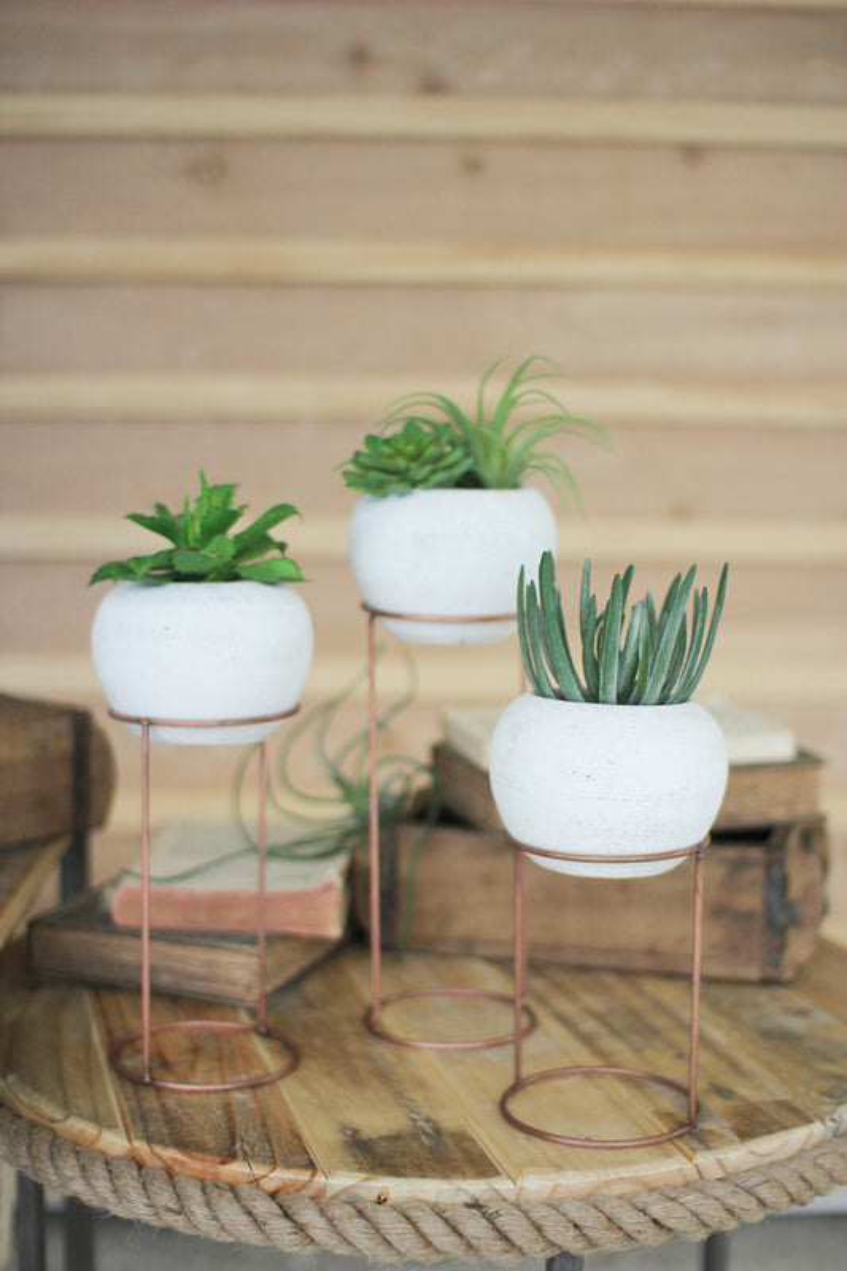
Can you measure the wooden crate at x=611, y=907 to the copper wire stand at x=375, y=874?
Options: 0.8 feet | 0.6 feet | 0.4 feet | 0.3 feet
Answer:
0.6 feet
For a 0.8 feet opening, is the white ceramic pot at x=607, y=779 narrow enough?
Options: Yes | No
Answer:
Yes
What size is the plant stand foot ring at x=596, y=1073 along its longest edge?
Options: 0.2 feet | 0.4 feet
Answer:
0.4 feet
